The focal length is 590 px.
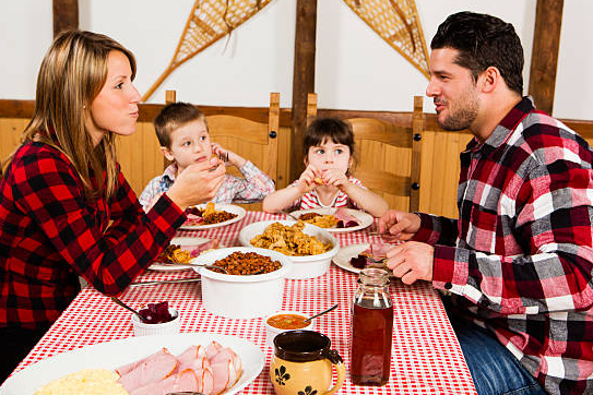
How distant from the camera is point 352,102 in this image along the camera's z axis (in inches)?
154

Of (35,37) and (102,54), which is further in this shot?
(35,37)

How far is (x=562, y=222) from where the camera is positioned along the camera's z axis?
128cm

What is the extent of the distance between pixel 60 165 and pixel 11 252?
26cm

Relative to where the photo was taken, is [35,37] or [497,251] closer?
[497,251]

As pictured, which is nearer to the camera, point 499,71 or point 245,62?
point 499,71

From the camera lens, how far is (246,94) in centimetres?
395

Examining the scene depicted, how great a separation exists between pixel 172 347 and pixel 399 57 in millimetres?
3189

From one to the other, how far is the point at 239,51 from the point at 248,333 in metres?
3.01

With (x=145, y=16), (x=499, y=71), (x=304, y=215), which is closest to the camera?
(x=499, y=71)

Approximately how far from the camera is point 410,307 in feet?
4.40

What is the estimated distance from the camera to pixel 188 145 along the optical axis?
2.56 metres

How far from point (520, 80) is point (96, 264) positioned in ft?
3.79

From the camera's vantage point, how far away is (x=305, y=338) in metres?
0.96

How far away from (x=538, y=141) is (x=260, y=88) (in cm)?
274

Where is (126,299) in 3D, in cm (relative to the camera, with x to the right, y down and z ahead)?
(-39, 23, 135)

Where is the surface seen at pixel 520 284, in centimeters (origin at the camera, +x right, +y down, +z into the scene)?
(48, 19, 127)

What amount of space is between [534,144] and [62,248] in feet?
3.63

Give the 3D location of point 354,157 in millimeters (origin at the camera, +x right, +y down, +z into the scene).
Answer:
(280, -193, 2880)

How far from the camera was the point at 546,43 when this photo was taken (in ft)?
12.0

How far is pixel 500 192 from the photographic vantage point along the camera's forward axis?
147 centimetres

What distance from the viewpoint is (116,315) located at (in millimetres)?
1260

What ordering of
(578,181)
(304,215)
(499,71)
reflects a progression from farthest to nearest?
1. (304,215)
2. (499,71)
3. (578,181)
